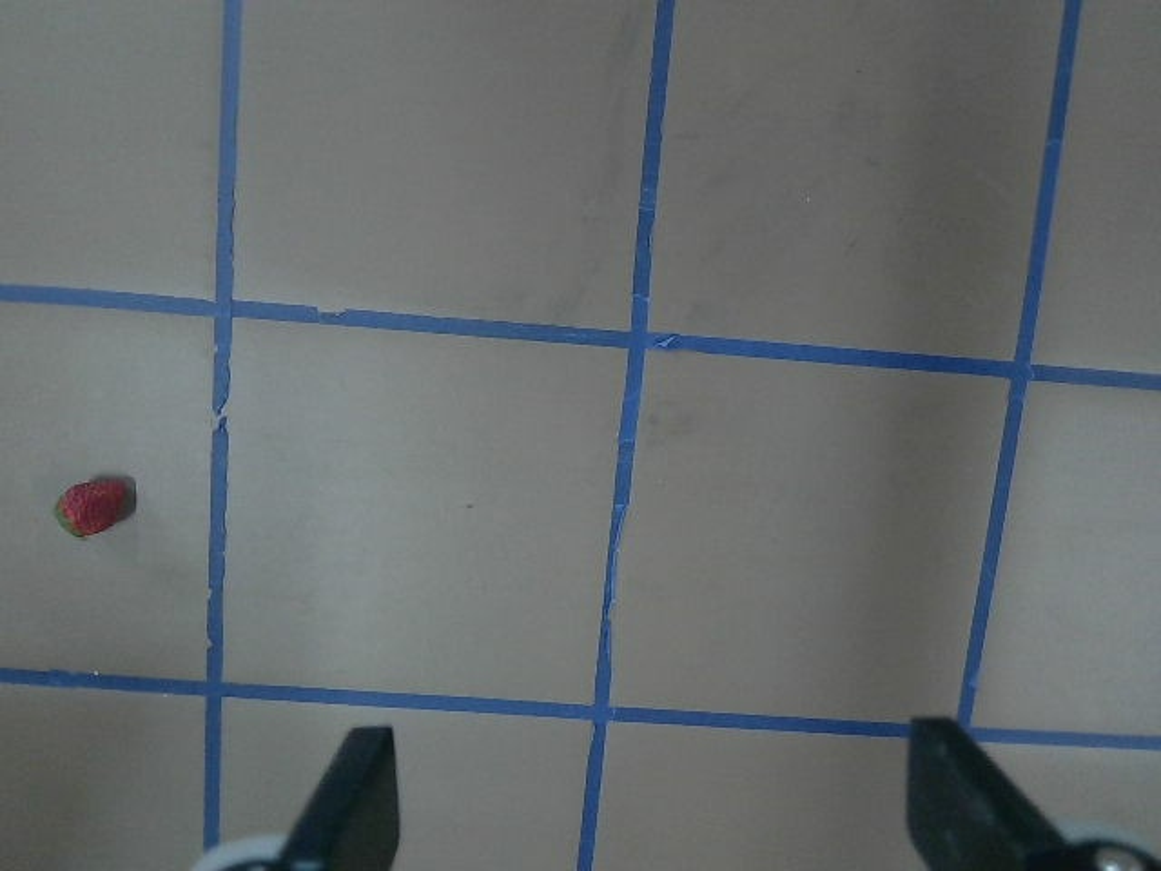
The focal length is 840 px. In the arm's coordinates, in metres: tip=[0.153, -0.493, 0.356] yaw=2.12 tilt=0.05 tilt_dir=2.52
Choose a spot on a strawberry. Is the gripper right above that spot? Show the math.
Strawberry: pixel (91, 507)
Where the gripper would land: (584, 483)
Gap right in the image: about -0.283 m
Gap up in the image: about -0.001 m
Image right, in the arm's axes = (cos(yaw), sin(yaw)) = (cos(2.12), sin(2.12)) = (-0.522, 0.853)
Image up, in the arm's axes = (-sin(yaw), cos(yaw)) = (-0.853, -0.522)
Move = gap right * image right + gap up * image up = -0.283 * (-0.522, 0.853) + (-0.001) * (-0.853, -0.522) = (0.149, -0.241) m
Target = tip + move = (0.153, -0.493) + (0.149, -0.241) = (0.302, -0.734) m
Length of the move = sqrt(0.149^2 + (-0.241)^2) = 0.283 m
Lined up (within 0.02 m)? 0.283 >= 0.02, so no
